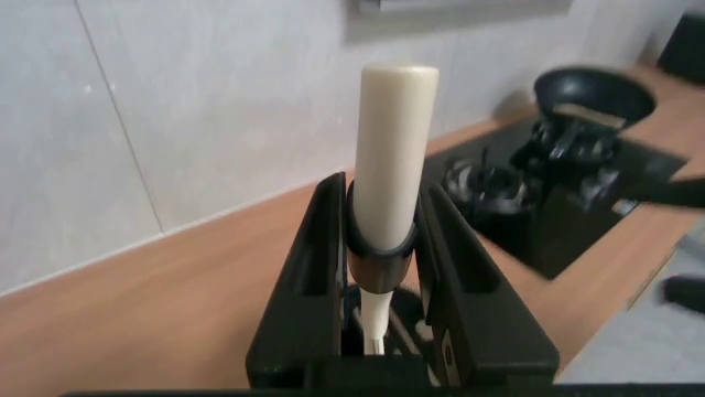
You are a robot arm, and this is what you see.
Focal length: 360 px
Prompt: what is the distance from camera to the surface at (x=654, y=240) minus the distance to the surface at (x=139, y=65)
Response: The difference in camera distance, the surface at (x=654, y=240) minus the surface at (x=139, y=65), is 199mm.

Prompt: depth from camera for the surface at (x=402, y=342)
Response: The depth of the surface at (x=402, y=342) is 292mm.

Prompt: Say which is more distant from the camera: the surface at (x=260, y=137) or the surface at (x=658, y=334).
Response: Comparing the surface at (x=260, y=137) with the surface at (x=658, y=334), the object at greater depth is the surface at (x=658, y=334).

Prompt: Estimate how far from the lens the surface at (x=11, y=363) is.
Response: In camera coordinates, the surface at (x=11, y=363) has a depth of 444mm.

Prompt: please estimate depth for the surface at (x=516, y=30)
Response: In this image, the depth of the surface at (x=516, y=30) is roughly 983mm.

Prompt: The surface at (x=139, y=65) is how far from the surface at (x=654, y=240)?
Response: Going straight from the surface at (x=654, y=240) to the surface at (x=139, y=65) covers 956mm.

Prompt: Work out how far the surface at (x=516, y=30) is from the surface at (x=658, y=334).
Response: Straight-line distance, the surface at (x=516, y=30) to the surface at (x=658, y=334): 1338mm.

